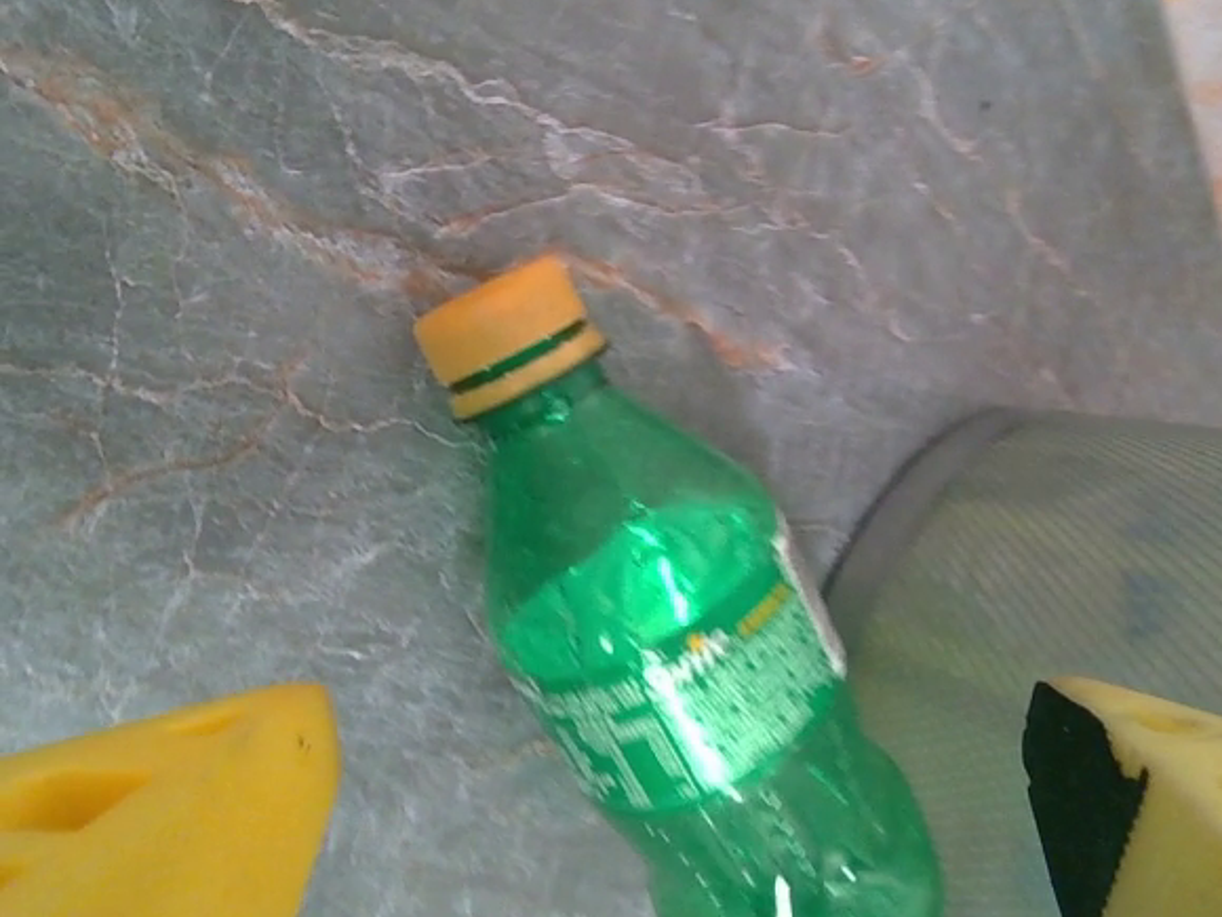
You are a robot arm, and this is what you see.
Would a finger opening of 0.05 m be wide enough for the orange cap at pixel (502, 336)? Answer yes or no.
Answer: Yes.
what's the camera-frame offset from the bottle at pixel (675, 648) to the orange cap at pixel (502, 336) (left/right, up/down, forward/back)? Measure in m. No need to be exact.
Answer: Left by 0.03 m, then up by 0.05 m, then back by 0.00 m.
